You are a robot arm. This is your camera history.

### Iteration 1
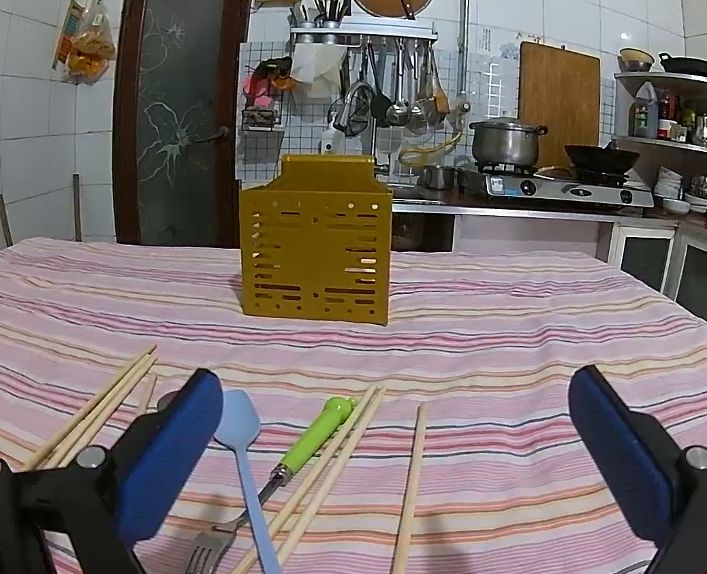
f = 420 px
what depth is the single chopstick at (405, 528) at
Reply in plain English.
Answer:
Around 7.2 inches.
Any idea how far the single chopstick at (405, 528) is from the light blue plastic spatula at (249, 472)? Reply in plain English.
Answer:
Looks like 3.5 inches.

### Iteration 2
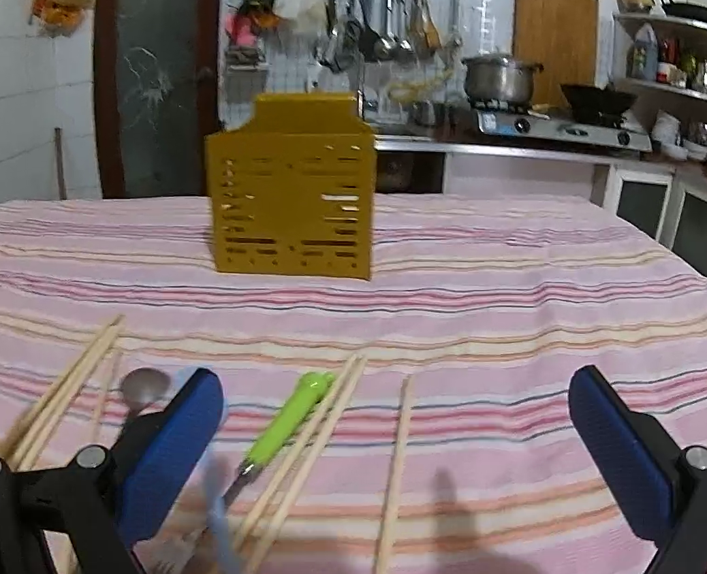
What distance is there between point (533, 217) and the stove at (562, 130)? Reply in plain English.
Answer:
About 34.7 inches apart.
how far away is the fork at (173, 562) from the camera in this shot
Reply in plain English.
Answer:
Somewhere near 5.6 inches.
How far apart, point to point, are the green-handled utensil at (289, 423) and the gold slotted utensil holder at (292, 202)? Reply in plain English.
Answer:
Roughly 8.1 inches in a straight line.
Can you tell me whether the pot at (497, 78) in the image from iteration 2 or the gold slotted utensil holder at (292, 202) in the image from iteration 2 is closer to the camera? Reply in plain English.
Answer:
Going with the gold slotted utensil holder.
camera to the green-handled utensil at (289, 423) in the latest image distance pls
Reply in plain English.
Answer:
Depth: 8.5 inches.

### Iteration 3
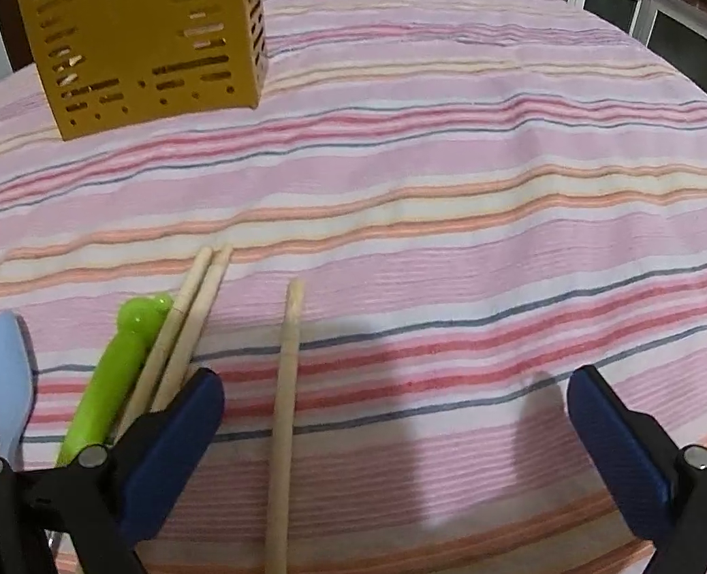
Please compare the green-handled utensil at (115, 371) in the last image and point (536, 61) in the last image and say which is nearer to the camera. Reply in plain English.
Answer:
The green-handled utensil at (115, 371) in the last image is closer to the camera.
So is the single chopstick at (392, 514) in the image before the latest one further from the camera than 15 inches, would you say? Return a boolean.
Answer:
false
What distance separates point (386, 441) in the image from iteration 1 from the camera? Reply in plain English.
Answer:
9.9 inches, roughly.
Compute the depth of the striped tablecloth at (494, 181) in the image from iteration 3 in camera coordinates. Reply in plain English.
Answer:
Maybe 6.9 inches.
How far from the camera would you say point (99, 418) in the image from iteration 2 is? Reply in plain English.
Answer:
I'd estimate 8.4 inches.
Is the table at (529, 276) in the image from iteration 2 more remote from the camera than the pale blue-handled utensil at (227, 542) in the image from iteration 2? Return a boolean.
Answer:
true
